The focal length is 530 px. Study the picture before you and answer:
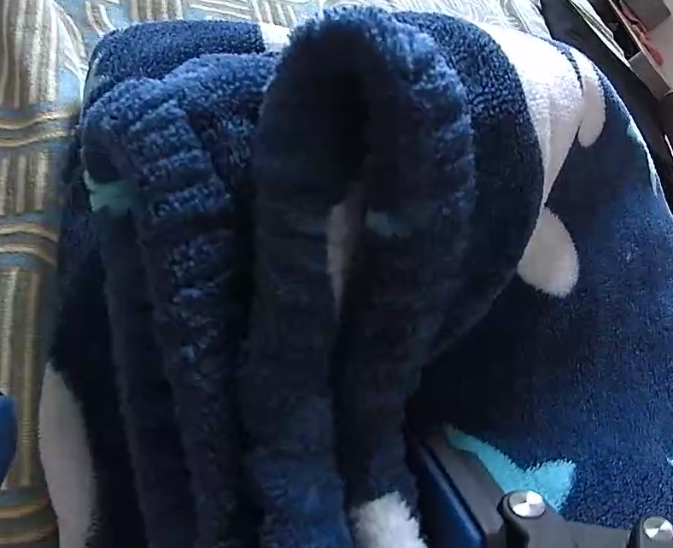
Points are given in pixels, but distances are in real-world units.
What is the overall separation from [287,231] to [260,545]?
0.048 metres

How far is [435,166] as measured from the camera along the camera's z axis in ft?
0.232

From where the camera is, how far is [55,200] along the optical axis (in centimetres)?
14.2

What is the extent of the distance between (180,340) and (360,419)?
0.031m

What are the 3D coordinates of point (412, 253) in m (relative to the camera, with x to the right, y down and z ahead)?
(0.011, -0.003, 0.076)

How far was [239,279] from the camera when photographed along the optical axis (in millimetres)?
76

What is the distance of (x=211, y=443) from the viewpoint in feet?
0.243

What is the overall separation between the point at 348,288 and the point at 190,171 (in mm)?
29

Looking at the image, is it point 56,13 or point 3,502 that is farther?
point 56,13

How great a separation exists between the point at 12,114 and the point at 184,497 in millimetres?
137

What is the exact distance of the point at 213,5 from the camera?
8.60 inches

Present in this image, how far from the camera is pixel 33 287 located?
129 millimetres

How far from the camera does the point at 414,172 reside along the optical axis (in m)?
0.071

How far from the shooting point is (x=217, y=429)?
0.074m

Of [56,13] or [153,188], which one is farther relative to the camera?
[56,13]

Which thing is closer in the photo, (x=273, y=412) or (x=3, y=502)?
(x=273, y=412)

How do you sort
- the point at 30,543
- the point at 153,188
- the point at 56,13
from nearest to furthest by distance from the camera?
the point at 153,188
the point at 30,543
the point at 56,13

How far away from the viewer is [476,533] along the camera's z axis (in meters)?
0.078

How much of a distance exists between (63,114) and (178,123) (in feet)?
0.343

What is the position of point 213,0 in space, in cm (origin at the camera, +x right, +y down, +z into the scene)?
(-5.1, -12.9, 22.0)

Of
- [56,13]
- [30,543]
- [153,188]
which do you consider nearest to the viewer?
[153,188]

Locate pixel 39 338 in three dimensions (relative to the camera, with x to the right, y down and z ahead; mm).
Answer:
(-79, 18, 125)

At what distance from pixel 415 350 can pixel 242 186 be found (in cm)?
3.7
